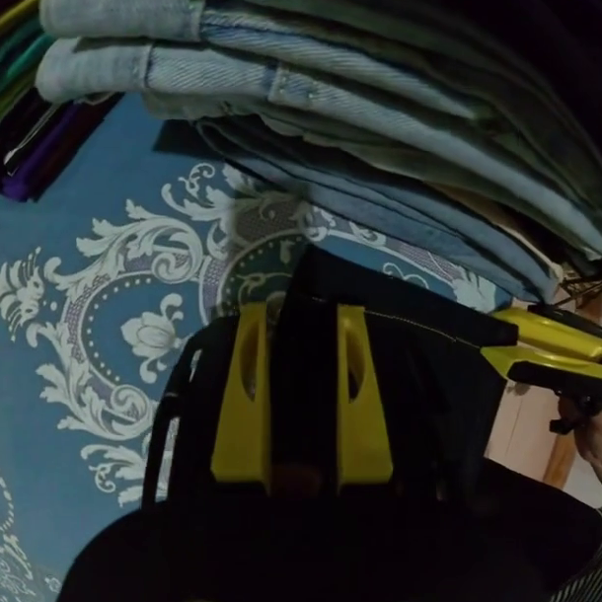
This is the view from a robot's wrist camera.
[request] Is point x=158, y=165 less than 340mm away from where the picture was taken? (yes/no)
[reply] yes
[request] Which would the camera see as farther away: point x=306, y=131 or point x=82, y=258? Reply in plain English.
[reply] Farther: point x=82, y=258
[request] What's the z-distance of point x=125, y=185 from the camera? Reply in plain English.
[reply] 157mm.
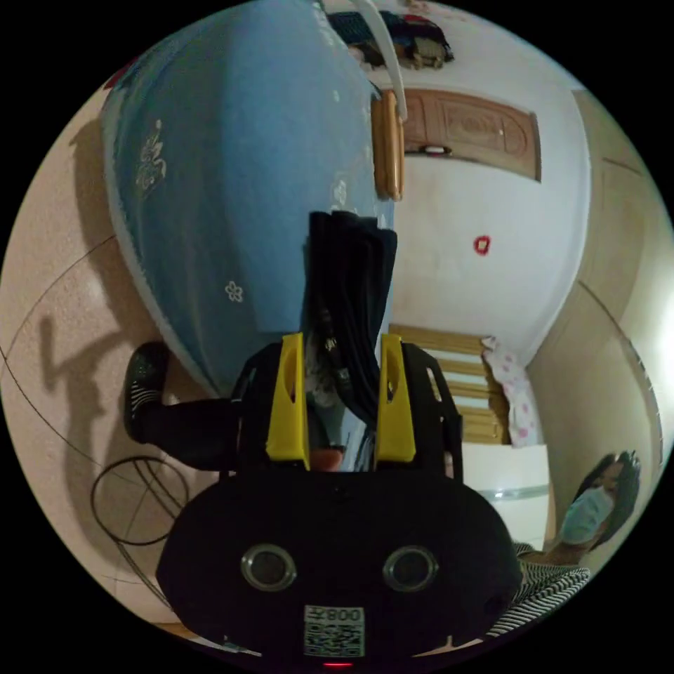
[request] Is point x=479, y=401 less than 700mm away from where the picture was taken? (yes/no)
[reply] no
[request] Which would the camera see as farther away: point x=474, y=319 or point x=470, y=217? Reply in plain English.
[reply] Farther: point x=474, y=319
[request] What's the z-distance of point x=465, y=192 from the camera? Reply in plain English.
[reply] 1099mm.
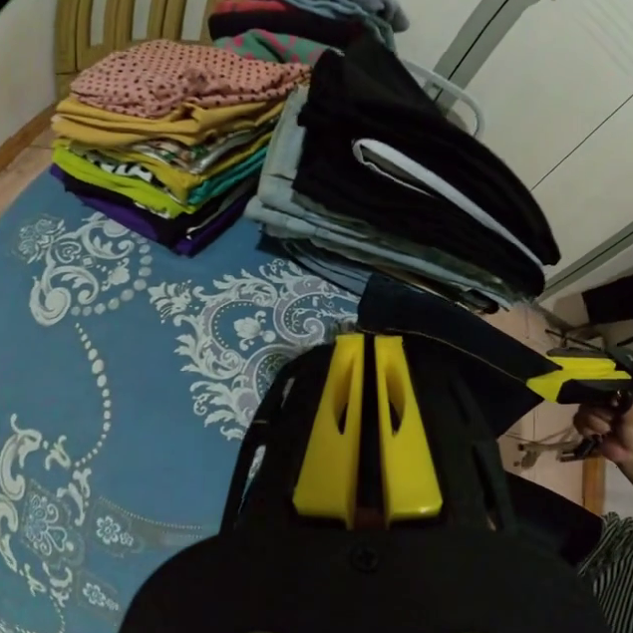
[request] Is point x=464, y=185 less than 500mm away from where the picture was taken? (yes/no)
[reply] yes
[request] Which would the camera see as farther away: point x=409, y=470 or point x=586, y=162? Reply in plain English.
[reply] Farther: point x=586, y=162
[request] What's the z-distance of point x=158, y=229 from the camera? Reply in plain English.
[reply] 339mm.
